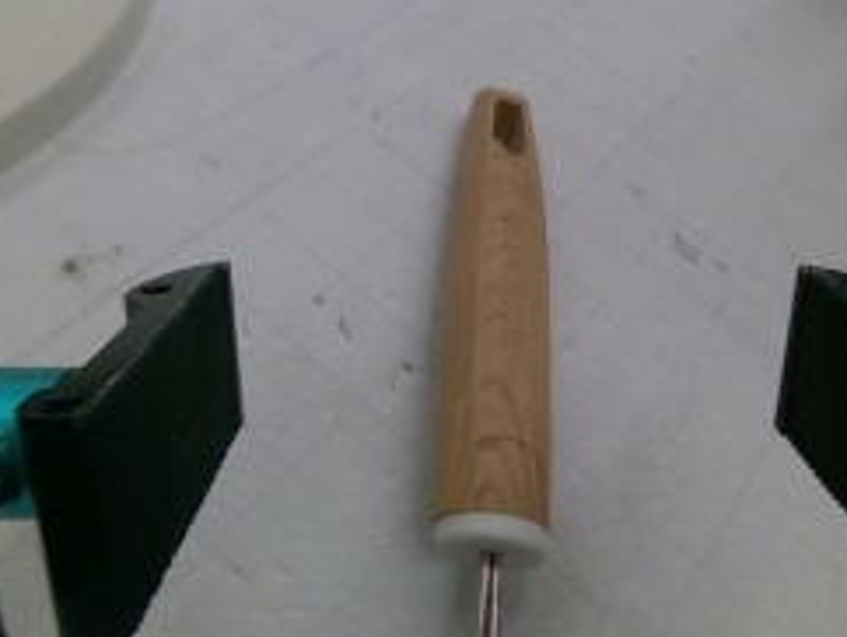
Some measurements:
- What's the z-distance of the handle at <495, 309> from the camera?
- 6.0 in
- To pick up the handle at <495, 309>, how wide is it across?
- 0.8 in
